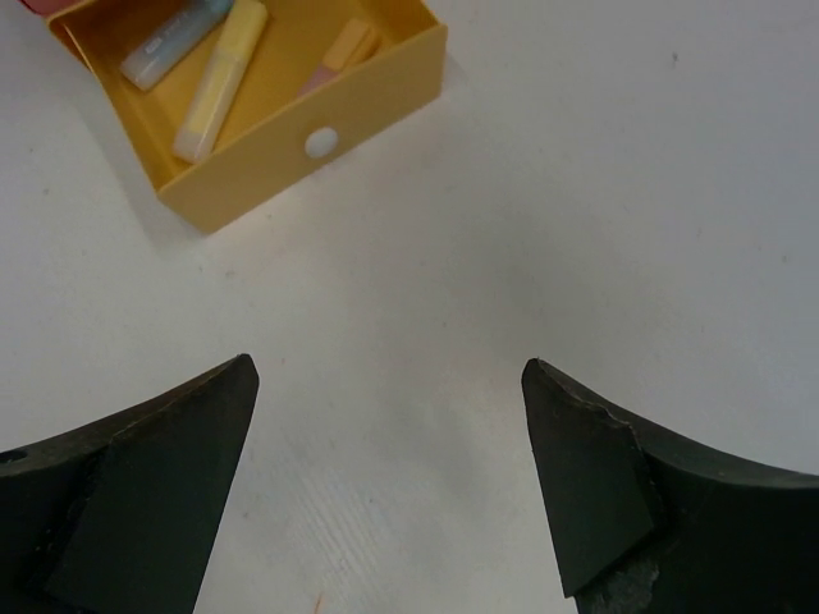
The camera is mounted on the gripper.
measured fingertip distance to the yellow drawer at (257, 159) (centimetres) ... 19
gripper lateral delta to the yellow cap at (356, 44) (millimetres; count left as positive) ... 31
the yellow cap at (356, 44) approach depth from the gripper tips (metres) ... 0.26
